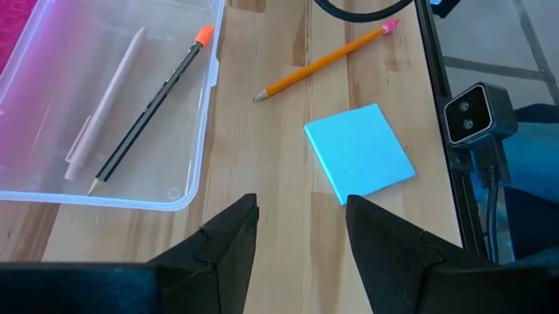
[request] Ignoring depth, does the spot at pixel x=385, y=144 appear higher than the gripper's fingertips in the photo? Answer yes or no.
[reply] Yes.
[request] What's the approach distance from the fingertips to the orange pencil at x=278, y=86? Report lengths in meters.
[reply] Approximately 0.165 meters.
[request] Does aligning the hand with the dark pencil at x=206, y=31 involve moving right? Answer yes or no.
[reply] No.
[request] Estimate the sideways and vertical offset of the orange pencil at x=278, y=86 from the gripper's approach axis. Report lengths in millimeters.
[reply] Left: 14 millimeters, up: 30 millimeters.
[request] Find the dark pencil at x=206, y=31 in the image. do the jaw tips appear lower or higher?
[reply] Lower.
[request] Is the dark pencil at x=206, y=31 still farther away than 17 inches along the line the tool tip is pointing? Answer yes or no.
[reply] No.
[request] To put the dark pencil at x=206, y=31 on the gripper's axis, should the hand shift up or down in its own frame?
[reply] Up.
